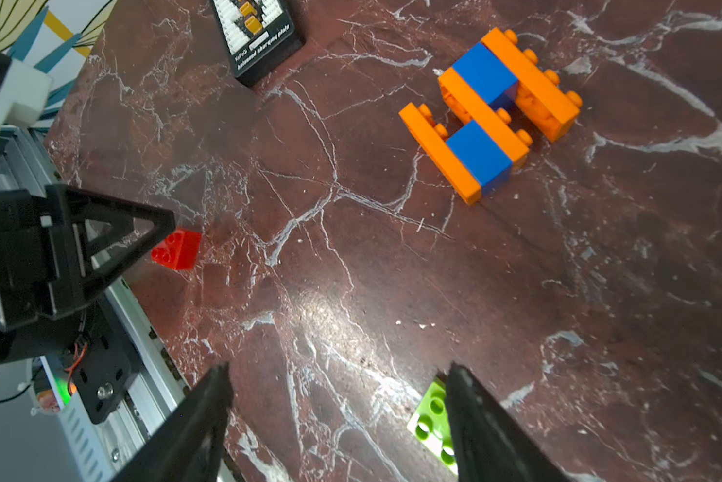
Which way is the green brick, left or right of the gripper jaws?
right
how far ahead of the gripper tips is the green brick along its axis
50 mm
